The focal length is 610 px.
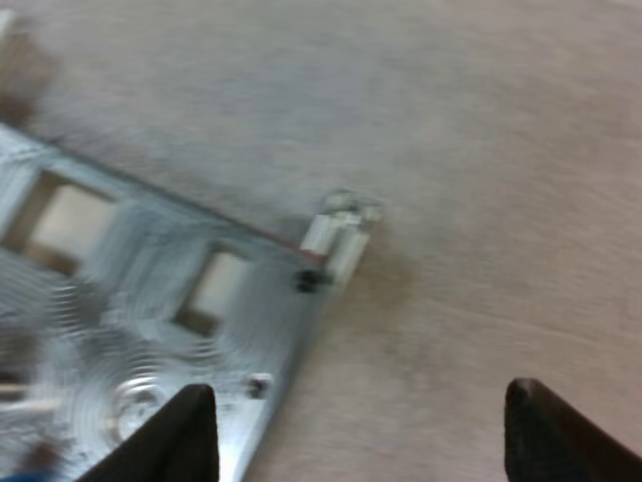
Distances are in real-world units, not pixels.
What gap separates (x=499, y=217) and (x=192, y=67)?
181 millimetres

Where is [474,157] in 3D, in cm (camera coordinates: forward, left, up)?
(32.3, -7.7, 4.9)

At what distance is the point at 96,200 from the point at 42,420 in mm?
91

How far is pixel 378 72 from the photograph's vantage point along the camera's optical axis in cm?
33.1

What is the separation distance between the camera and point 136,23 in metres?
0.33

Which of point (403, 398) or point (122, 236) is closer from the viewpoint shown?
point (122, 236)

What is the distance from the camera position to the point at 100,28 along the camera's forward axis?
1.091 feet

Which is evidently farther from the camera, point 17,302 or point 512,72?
point 512,72

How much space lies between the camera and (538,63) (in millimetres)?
334

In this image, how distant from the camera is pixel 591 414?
30.0 centimetres

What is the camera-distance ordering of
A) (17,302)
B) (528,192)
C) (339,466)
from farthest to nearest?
(528,192), (339,466), (17,302)

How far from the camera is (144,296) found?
0.25 m

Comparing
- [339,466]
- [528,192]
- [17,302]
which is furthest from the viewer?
[528,192]

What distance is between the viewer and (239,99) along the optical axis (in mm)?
326

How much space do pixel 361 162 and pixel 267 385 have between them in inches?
5.23

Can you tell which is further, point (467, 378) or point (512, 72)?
point (512, 72)

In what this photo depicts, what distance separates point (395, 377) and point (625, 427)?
0.11 m

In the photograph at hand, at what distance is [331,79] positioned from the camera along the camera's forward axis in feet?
1.08

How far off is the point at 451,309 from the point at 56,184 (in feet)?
0.63

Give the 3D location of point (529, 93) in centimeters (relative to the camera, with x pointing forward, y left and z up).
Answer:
(33.1, -10.8, 8.4)

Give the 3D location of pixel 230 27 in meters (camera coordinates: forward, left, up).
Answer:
(0.334, 0.053, 0.121)

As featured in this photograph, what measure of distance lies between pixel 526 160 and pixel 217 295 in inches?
7.05

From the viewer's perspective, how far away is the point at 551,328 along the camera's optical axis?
0.31 m
